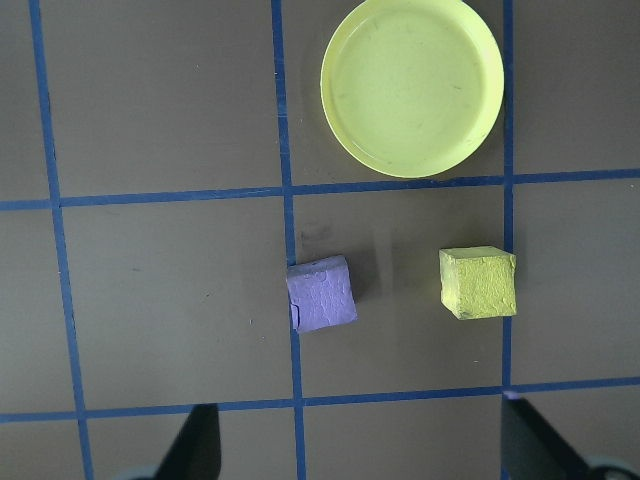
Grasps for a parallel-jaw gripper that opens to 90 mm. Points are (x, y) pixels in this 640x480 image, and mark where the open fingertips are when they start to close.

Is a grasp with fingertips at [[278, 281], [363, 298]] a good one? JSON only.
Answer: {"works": true}

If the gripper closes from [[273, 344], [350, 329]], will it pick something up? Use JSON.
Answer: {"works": false, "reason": "misses"}

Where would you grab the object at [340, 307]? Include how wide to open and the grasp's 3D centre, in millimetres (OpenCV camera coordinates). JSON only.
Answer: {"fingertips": [[281, 299], [360, 282]], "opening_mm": 82, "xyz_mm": [-3, 53, 475]}

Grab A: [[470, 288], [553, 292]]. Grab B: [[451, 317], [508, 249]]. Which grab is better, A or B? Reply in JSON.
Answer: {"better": "B", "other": "finger_hits_object"}

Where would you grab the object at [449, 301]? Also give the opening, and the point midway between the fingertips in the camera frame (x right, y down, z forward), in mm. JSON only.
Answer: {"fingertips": [[470, 321], [478, 237]], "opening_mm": 88, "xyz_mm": [155, 42, 476]}

